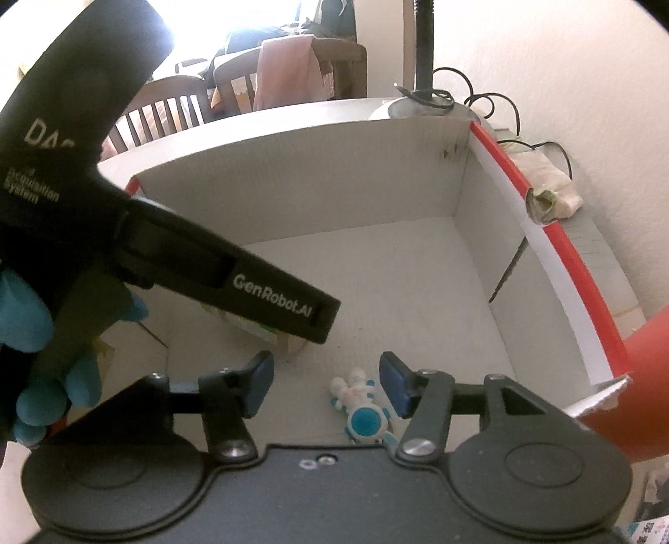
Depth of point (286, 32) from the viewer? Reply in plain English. The distance between the lens and point (286, 32) is 160.8cm.
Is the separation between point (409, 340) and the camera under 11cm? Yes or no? No.
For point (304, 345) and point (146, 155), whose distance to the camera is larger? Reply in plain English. Of point (304, 345) and point (146, 155), the one with the larger depth is point (146, 155).
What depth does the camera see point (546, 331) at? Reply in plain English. Point (546, 331) has a depth from the camera of 14.7cm.
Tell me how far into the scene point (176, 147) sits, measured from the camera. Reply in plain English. In this image, the depth of point (176, 147) is roughly 42.7cm.
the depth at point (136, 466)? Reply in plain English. The camera is separated from point (136, 466) by 4.4cm.
